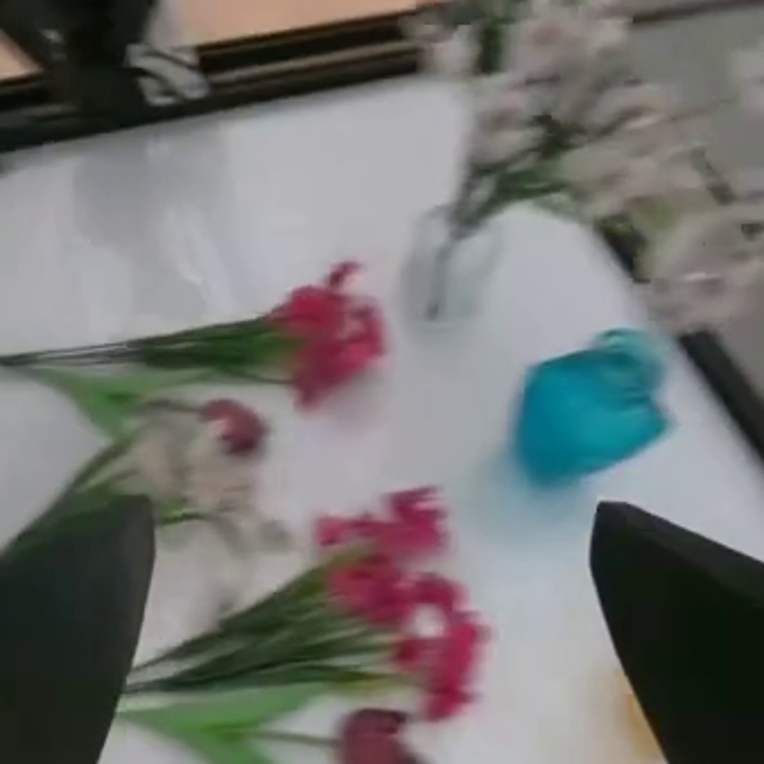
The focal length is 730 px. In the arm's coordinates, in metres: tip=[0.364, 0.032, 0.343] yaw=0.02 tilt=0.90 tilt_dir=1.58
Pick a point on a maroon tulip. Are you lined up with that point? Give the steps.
Maroon tulip: at (376, 758)
Where the gripper would land if it went straight down: (326, 749)
Offset right in the image ≈ 0.026 m
Offset up in the image ≈ -0.006 m
Image right, in the arm's axes = (cos(yaw), sin(yaw)) = (cos(0.02), sin(0.02)) = (1.000, 0.020)
Image up, in the arm's axes = (-sin(yaw), cos(yaw)) = (-0.020, 1.000)
Move = offset right * image right + offset up * image up = 0.026 * (1.000, 0.020) + (-0.006) * (-0.020, 1.000) = (0.026, -0.005) m
Target = tip + move = (0.364, 0.032) + (0.026, -0.005) = (0.390, 0.027) m
Length of the move = sqrt(0.026^2 + (-0.005)^2) = 0.026 m
Lined up (within 0.02 m)? 0.026 >= 0.02, so no
